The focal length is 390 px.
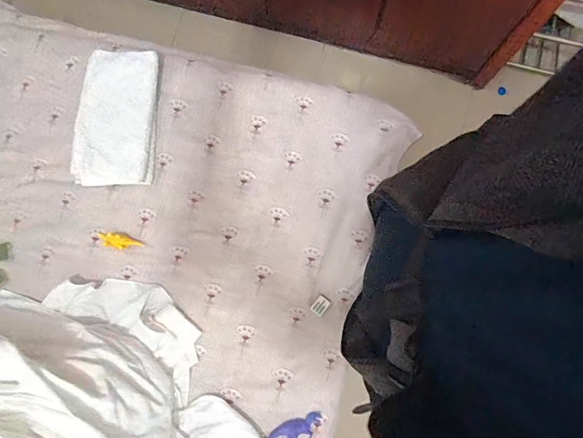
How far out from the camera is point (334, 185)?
99.3cm

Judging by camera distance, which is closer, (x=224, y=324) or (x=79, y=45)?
(x=224, y=324)

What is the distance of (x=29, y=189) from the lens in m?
1.025

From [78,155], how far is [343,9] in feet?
3.247

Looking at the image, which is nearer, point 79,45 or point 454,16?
point 79,45

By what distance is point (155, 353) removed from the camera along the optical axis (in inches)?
36.41

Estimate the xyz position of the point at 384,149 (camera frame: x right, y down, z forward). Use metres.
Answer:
(0.241, -0.180, 1.017)

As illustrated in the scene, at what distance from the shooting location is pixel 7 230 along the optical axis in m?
1.015

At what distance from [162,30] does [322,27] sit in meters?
0.662

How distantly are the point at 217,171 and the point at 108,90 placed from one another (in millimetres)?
353

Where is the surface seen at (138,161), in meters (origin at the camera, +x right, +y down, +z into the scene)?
(-0.387, -0.146, 0.993)

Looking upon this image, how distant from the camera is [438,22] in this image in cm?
128.5

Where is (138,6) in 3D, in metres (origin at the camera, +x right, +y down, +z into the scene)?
(-0.616, -0.854, 1.577)

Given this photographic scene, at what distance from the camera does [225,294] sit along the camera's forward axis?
0.970 meters

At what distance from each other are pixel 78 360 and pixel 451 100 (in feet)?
4.952

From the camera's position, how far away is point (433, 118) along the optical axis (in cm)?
162.8

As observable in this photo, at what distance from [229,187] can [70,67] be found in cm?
56.1

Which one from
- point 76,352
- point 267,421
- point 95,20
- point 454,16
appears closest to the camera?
point 76,352

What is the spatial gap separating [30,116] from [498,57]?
1446 millimetres

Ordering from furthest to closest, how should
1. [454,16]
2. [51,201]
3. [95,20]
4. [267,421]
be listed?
[95,20] > [454,16] > [51,201] > [267,421]

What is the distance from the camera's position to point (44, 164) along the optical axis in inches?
40.60

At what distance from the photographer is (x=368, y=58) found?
1.531 metres

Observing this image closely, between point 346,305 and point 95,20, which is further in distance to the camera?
point 95,20
